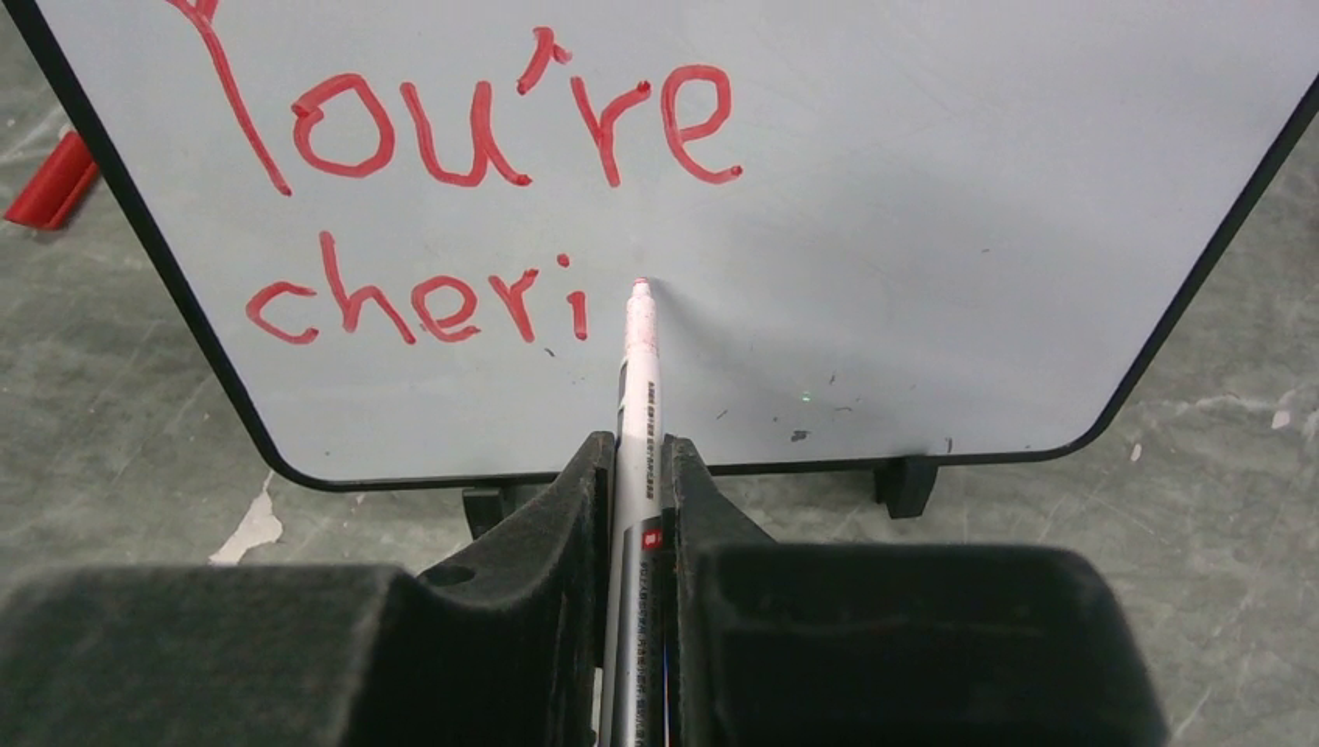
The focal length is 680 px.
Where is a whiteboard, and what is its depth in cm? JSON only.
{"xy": [913, 206], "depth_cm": 18.1}
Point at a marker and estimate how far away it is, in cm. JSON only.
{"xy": [633, 641], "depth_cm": 10.4}
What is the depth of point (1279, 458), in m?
0.301
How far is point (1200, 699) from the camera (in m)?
0.275
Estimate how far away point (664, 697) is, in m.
0.099
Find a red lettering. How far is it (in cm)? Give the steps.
Position in the image: (680, 136)
Endpoints: (665, 129), (724, 121)
Apparent size = √((724 - 665)² + (129 - 121)²) = 60 px
Real size ≈ 1.4 cm
Distance = focal length · real size / apparent size = 680 · 1.4 / 60 = 15.9 cm
